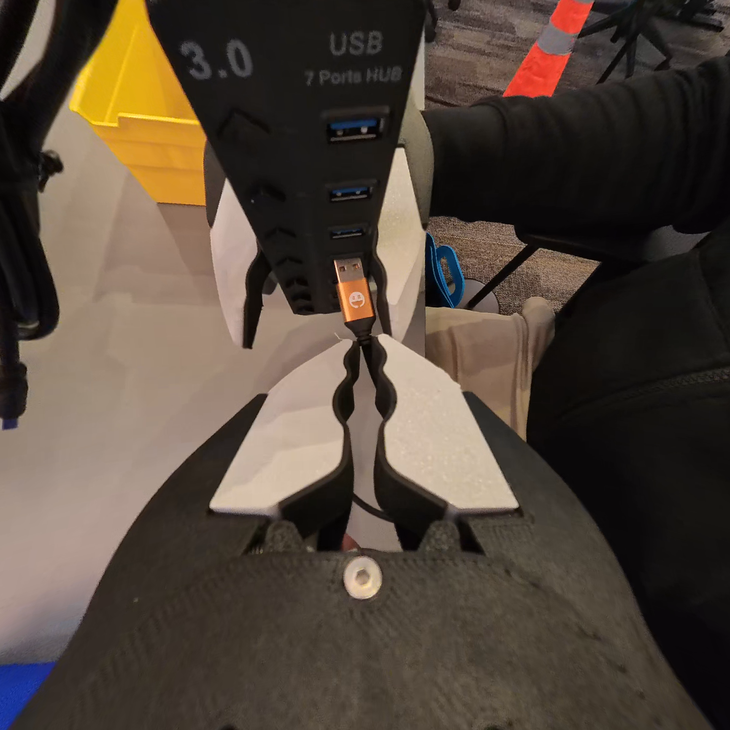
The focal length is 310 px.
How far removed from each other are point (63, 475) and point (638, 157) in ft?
1.750

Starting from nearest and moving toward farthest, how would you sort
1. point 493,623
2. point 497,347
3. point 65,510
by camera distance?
point 493,623
point 65,510
point 497,347

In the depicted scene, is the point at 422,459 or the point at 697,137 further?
the point at 697,137

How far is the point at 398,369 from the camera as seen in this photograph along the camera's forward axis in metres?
0.104

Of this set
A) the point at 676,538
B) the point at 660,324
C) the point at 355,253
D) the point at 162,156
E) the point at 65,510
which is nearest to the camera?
the point at 355,253

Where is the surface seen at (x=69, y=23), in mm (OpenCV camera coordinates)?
(-49, -57, 51)

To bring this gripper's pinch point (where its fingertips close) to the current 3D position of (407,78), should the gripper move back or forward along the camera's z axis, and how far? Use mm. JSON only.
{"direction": "back", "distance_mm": 80}

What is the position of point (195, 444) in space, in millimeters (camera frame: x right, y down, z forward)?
(-151, 71, 273)

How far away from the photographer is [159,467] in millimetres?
264

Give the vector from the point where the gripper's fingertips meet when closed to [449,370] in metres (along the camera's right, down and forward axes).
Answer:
(0.099, 0.016, 0.215)

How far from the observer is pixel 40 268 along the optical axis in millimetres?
83

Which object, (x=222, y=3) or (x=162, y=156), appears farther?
(x=162, y=156)

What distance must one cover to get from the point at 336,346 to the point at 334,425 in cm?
4.3

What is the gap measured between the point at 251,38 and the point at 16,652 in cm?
38.3

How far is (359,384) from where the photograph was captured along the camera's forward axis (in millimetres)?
308

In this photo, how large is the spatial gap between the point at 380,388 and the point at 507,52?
2.523 metres

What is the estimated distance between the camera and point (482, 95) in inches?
61.96

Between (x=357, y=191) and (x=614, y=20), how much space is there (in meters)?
2.795

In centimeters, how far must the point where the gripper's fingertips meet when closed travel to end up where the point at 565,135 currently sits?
24.5

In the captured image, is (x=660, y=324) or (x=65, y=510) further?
(x=65, y=510)

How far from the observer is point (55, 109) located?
6.1 centimetres

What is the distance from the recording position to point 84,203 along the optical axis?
1.093 feet

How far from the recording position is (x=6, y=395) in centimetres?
10.0

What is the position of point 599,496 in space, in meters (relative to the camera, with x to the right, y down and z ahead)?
(0.179, 0.100, 0.233)

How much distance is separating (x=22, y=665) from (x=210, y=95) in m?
0.366

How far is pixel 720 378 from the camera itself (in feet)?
0.598

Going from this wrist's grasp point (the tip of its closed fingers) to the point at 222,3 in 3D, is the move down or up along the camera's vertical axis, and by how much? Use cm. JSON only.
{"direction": "up", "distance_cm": 4.6}
